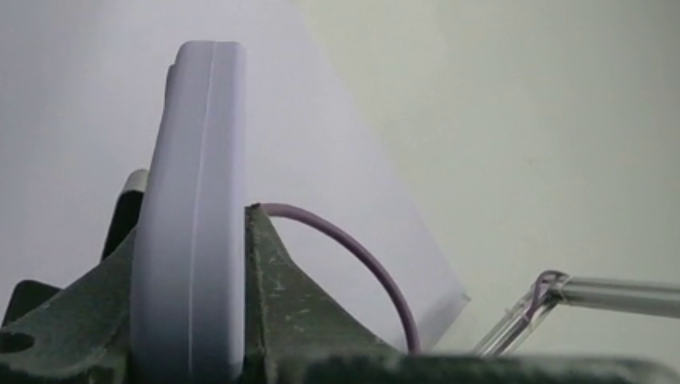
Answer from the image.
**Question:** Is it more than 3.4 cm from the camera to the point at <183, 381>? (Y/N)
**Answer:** Y.

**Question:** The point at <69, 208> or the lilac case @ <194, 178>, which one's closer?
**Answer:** The lilac case @ <194, 178>.

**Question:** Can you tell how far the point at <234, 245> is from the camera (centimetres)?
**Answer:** 8.1 cm.

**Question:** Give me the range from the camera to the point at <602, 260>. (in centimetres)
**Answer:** 130.9 cm.

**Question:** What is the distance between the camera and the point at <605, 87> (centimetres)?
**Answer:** 133.3 cm.

